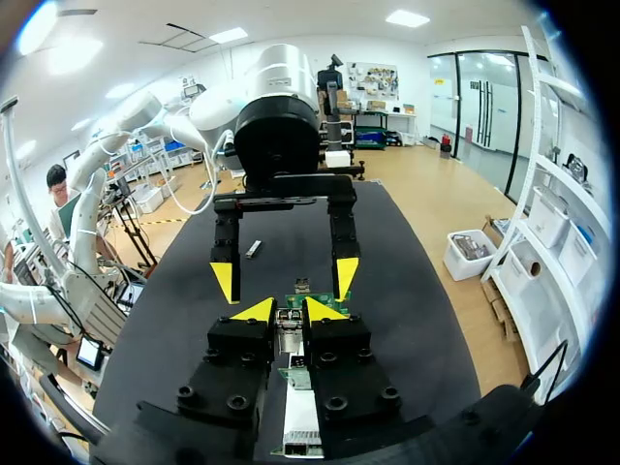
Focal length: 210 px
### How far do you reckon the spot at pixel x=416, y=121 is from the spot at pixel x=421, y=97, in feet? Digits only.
2.0

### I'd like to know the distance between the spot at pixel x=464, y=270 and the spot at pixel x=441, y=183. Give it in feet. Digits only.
5.5

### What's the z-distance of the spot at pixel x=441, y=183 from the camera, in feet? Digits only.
7.2

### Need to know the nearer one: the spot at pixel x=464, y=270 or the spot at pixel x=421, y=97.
spot at pixel x=464, y=270

